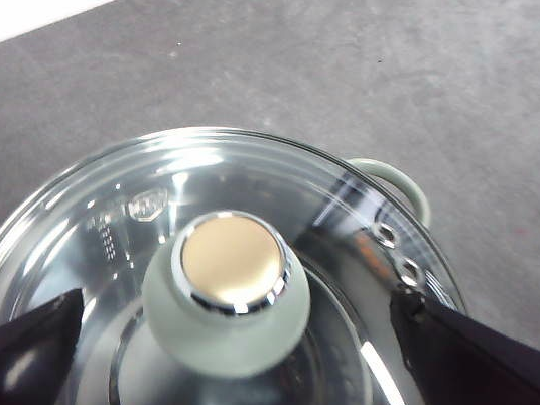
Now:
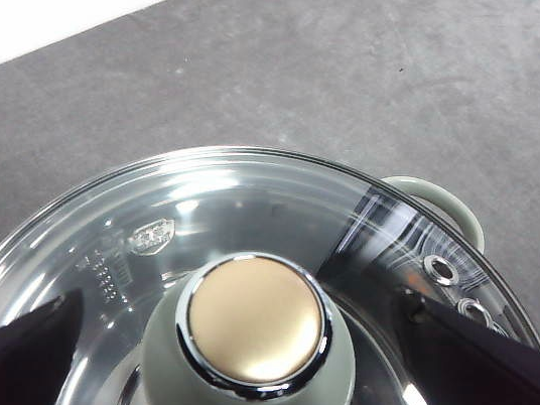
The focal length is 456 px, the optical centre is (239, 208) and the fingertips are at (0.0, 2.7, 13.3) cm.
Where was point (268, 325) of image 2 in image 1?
[243, 264]
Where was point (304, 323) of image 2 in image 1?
[270, 263]
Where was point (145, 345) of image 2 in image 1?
[146, 282]
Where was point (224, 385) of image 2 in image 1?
[209, 306]
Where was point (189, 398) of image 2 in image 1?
[181, 319]
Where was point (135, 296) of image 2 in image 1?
[134, 254]
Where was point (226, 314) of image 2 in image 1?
[211, 256]
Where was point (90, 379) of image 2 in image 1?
[97, 317]
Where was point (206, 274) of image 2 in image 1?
[196, 225]
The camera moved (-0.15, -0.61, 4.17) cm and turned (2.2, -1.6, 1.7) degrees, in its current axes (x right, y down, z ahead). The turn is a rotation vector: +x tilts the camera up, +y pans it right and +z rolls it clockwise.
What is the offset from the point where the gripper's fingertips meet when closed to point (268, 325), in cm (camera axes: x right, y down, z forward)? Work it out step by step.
Same point in image 1: (243, 264)
Lens distortion: small
Corrected for the turn = (243, 264) rotated by (-2.2, 1.6, -1.7) degrees = (258, 282)
Shift in y = 282 - 325 = -43 px
Pixels from centre = 282 - 208 = 74 px
Depth = (focal length * move down - pixels from centre * move ahead) / shift = (456 * (-0.61) - 74 * 4.17) / (-43) = (-278.16 - 308.58) / (-43) = -586.74 / (-43) = 13.6 cm
Right of the camera = (x - centre x) * depth / focal length = (268 - 239) * 13.6 / 456 = 0.9 cm
Down from the camera = (y - centre y) * depth / focal length = (325 - 208) * 13.6 / 456 = 3.5 cm
From the fingertips = (right, down, depth) - fingertips = (0.9, 3.5, 13.6) - (0.0, 2.7, 13.3) = (0.9, 0.8, 0.3) cm
Between the fingers? yes
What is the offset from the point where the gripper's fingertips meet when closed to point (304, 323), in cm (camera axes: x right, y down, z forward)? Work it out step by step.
Same point in image 1: (270, 263)
Lens distortion: small
Corrected for the turn = (270, 263) rotated by (-2.2, 1.6, -1.7) degrees = (285, 280)
Shift in y = 280 - 323 = -43 px
Pixels from centre = 280 - 208 = 72 px
Depth = (focal length * move down - pixels from centre * move ahead) / shift = (456 * (-0.61) - 72 * 4.17) / (-43) = (-278.16 - 300.24) / (-43) = -578.4 / (-43) = 13.5 cm
Right of the camera = (x - centre x) * depth / focal length = (304 - 239) * 13.5 / 456 = 1.9 cm
Down from the camera = (y - centre y) * depth / focal length = (323 - 208) * 13.5 / 456 = 3.4 cm
From the fingertips = (right, down, depth) - fingertips = (1.9, 3.4, 13.5) - (0.0, 2.7, 13.3) = (1.9, 0.7, 0.2) cm
Between the fingers? yes
